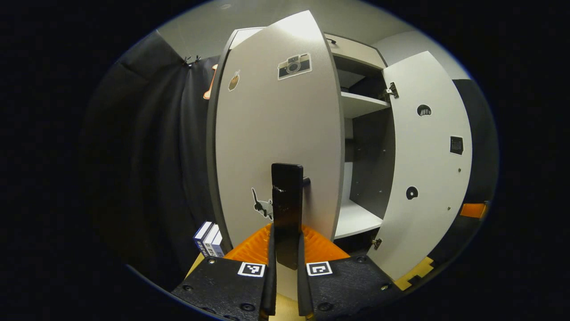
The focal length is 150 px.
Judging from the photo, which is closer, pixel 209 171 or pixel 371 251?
pixel 209 171

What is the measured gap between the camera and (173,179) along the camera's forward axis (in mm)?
571

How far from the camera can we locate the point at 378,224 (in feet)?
1.218

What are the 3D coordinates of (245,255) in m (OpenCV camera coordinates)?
(-0.028, 0.074, 0.077)

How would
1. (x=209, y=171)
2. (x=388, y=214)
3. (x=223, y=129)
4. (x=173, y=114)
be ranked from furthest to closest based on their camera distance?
(x=173, y=114) > (x=388, y=214) > (x=209, y=171) > (x=223, y=129)

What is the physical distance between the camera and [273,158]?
0.518 ft

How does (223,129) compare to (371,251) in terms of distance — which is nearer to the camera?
(223,129)

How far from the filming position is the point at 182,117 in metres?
0.624

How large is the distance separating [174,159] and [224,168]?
59.8cm

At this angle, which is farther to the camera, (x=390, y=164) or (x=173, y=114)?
(x=173, y=114)

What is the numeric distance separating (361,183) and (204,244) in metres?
0.683

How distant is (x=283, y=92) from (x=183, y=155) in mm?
754

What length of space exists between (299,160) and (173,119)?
2.638ft

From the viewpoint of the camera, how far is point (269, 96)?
0.154 m

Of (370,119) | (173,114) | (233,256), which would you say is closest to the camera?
(233,256)

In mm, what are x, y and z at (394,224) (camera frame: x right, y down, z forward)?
(347, 224, 313)

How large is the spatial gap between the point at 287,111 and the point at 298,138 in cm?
3.7

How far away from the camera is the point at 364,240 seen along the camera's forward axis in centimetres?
44.0

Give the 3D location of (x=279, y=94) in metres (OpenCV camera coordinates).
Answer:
(-0.007, -0.087, 0.145)

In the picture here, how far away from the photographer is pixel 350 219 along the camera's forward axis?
438 millimetres

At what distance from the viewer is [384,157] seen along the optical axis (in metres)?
0.395

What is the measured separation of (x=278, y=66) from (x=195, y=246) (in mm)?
1009

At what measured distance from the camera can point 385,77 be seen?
29.9cm
